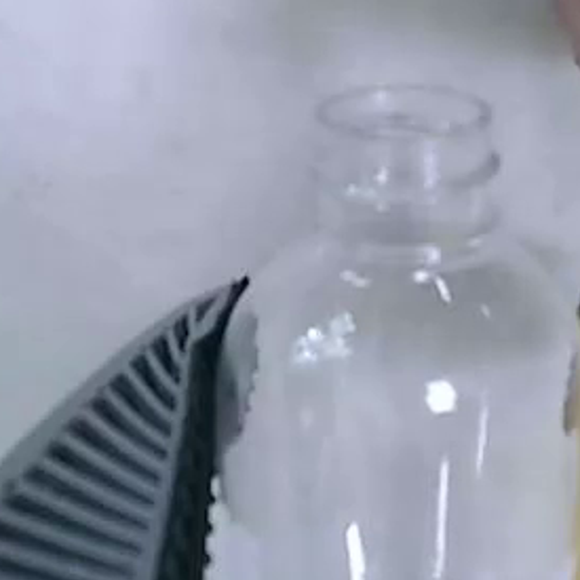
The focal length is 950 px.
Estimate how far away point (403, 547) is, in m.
0.123
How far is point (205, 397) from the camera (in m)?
0.128
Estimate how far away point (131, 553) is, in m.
0.101
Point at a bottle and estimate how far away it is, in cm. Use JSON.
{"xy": [401, 460], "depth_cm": 12.1}
